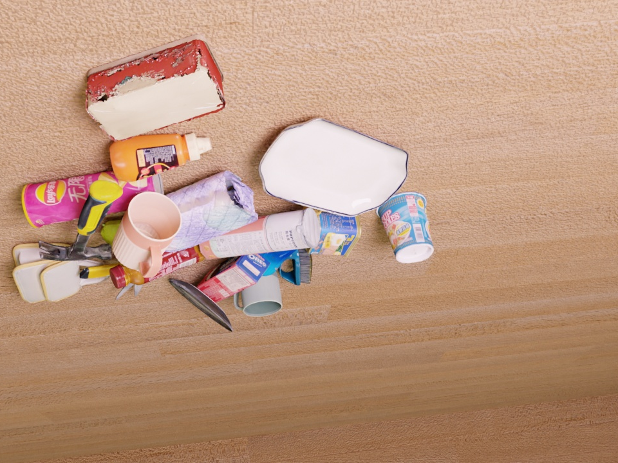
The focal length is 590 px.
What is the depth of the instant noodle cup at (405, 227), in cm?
111.4
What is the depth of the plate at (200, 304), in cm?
128.3
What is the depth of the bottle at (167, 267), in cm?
108.9
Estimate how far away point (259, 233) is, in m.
1.025
